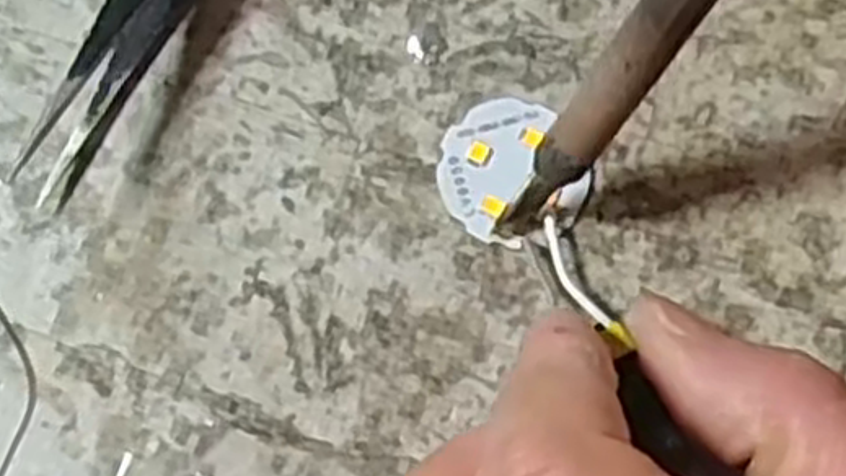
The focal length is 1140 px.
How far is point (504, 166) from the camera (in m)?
0.18
